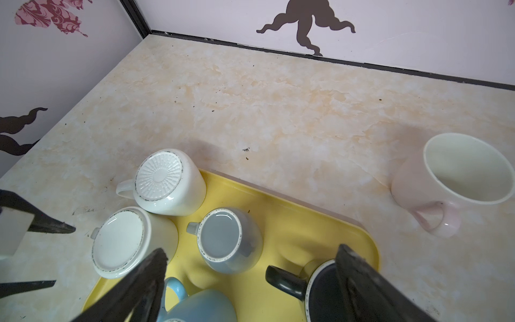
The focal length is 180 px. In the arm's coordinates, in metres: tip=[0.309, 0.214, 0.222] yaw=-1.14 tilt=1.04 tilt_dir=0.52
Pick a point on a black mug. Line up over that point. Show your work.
Black mug: at (320, 292)
Where the gripper would land: (268, 269)
Error right in the picture ≈ 0.050 m
Error up in the picture ≈ -0.018 m
Picture right, in the arm's axes = (cos(yaw), sin(yaw)) = (cos(-1.14), sin(-1.14)) = (0.418, -0.909)
Picture up, in the arm's axes = (-sin(yaw), cos(yaw)) = (0.909, 0.418)
Move = error right * picture right + error up * picture up = 0.050 * (0.418, -0.909) + (-0.018) * (0.909, 0.418) = (0.005, -0.053) m
Goal = tip + move = (0.309, 0.214) + (0.005, -0.053) = (0.314, 0.161) m
Length of the move = sqrt(0.005^2 + (-0.053)^2) = 0.053 m
Lined up before the move (within 0.02 m)? 0.053 >= 0.02, so no
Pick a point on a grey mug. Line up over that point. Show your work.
Grey mug: at (223, 236)
Where the gripper would land: (268, 269)
Error right in the picture ≈ -0.048 m
Error up in the picture ≈ 0.029 m
Picture right, in the arm's axes = (cos(yaw), sin(yaw)) = (cos(-1.14), sin(-1.14)) = (0.418, -0.909)
Picture up, in the arm's axes = (-sin(yaw), cos(yaw)) = (0.909, 0.418)
Move = error right * picture right + error up * picture up = -0.048 * (0.418, -0.909) + 0.029 * (0.909, 0.418) = (0.006, 0.056) m
Goal = tip + move = (0.309, 0.214) + (0.006, 0.056) = (0.315, 0.270) m
Length of the move = sqrt(0.006^2 + 0.056^2) = 0.056 m
Lined up before the move (within 0.02 m)? 0.056 >= 0.02, so no
